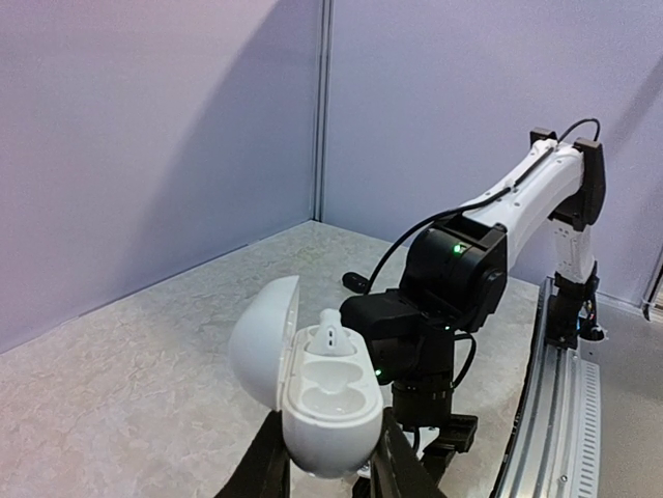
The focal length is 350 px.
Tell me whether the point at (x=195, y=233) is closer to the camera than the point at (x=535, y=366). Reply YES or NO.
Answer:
NO
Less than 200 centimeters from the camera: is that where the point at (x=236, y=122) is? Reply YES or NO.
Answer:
YES
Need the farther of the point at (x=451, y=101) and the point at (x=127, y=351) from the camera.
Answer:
point at (x=451, y=101)
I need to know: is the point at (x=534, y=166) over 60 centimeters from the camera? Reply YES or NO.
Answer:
NO
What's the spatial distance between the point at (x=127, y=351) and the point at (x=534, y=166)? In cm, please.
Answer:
62
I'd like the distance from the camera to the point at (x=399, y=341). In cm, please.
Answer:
25
